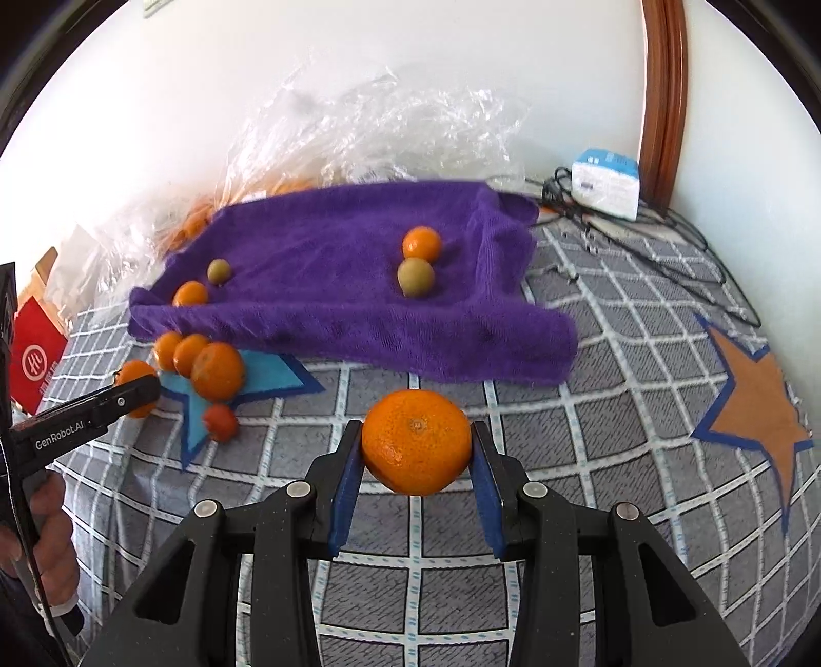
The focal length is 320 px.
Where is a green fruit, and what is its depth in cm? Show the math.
Location: (415, 277)
Opposite edges: (415, 257), (415, 297)
Span in pixels = 297 - 257 = 40 px
Physical span ≈ 2.8 cm
Depth = focal length * physical span / span in pixels = 320 * 2.8 / 40 = 22.4 cm
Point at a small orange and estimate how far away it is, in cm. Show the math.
Location: (421, 243)
Opposite edges: (402, 239), (442, 247)
Span in pixels = sqrt((442 - 402)^2 + (247 - 239)^2) = 41 px
Physical span ≈ 3.1 cm
Depth = focal length * physical span / span in pixels = 320 * 3.1 / 41 = 24.2 cm
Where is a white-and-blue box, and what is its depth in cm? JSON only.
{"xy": [606, 182], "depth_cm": 28.8}
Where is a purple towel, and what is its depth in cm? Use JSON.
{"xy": [334, 318], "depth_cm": 17.9}
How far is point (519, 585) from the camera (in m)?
0.103
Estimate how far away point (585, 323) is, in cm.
18.9
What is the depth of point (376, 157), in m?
0.341
